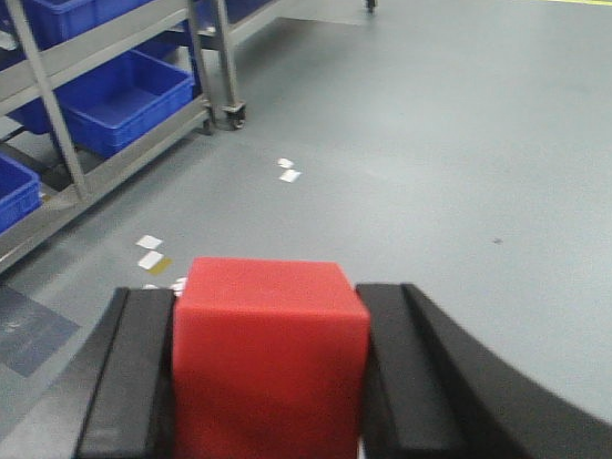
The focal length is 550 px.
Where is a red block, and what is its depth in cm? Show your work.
Location: (269, 334)
Edges: (173, 358), (365, 358)
Size in the image = 365 - 173 = 192 px
True size ≈ 3.5 cm
Depth = focal length * true size / size in the image = 550 * 3.5 / 192 = 10.0 cm
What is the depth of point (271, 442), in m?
0.102
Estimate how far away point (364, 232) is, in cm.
163.3
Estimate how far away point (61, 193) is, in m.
1.647
